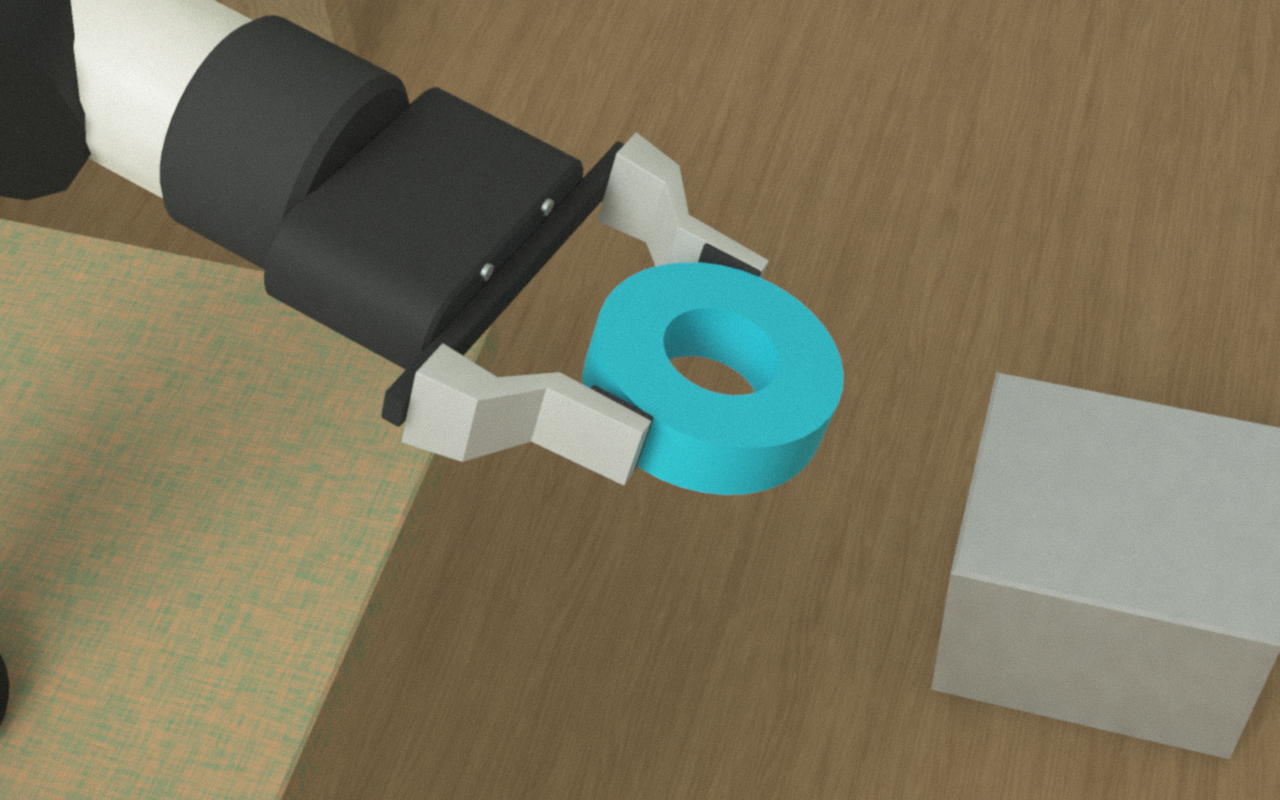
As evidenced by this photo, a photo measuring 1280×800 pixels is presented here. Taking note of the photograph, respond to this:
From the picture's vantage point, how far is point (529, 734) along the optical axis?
185.1 centimetres

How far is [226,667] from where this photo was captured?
86.2 cm

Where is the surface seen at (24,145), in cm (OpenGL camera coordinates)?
(-17.3, 7.2, -51.2)

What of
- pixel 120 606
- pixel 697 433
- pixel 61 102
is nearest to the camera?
pixel 697 433

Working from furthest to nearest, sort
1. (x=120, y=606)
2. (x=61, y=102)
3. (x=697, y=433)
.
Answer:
(x=120, y=606), (x=61, y=102), (x=697, y=433)

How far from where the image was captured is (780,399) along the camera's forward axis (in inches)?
18.81

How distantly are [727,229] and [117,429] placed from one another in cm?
138.4

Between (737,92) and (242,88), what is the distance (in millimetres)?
1969

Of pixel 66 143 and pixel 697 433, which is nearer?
pixel 697 433

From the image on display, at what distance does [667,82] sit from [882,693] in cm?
94.4

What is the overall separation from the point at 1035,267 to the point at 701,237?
5.750 feet

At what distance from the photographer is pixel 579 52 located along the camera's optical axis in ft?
8.114

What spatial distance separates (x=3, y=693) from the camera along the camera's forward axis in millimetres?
846

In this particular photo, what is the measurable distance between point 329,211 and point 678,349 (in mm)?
102

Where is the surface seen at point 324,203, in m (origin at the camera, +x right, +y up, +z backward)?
(-0.083, 0.052, -0.481)

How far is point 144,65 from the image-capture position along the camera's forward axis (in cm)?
49.2

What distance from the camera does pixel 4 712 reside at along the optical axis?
846 mm

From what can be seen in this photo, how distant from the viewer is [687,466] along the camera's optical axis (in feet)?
1.538

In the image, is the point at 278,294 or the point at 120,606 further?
the point at 120,606

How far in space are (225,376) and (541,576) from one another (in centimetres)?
102.2

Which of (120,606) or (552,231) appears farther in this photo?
(120,606)

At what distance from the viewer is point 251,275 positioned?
1.013 meters

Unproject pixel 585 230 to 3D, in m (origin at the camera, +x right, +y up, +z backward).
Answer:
(-0.068, 0.212, -2.272)
